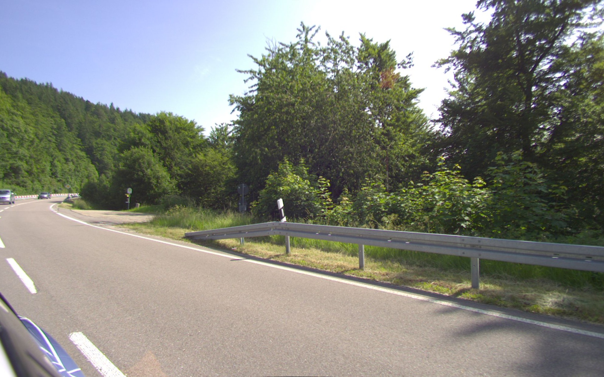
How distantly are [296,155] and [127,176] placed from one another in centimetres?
3161

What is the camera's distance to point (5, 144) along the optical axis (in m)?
59.8

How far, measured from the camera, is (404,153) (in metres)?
24.3

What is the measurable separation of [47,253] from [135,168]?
37.2 meters

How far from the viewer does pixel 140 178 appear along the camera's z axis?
42.3 m

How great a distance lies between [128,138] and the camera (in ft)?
197

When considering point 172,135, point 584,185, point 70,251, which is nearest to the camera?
point 70,251

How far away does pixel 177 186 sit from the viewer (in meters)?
53.6

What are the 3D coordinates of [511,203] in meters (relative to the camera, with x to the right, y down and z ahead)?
(5.13, 0.38, 7.49)

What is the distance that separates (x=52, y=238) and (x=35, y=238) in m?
0.60

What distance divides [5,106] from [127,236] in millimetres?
82819

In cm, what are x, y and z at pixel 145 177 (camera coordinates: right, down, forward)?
(-2073, -140, 4274)

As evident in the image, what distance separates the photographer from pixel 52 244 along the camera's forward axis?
372 inches

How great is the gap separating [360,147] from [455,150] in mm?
7521

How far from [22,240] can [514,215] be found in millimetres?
14612

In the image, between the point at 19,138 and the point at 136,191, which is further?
the point at 19,138

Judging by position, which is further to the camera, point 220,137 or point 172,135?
point 220,137

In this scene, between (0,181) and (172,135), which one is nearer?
(172,135)

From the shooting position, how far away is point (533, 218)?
7238 millimetres

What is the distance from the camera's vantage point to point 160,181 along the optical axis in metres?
42.0

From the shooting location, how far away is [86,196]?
52.3 metres

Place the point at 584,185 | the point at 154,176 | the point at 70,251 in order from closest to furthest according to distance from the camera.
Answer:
the point at 70,251, the point at 584,185, the point at 154,176

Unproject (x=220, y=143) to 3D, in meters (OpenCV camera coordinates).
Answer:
(-13.74, -7.74, 56.48)
